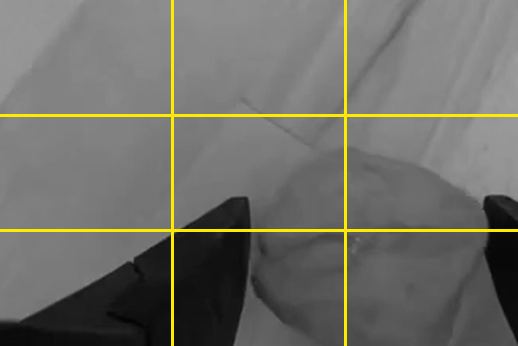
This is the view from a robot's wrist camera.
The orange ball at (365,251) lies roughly 0.024 metres from the fingertips.
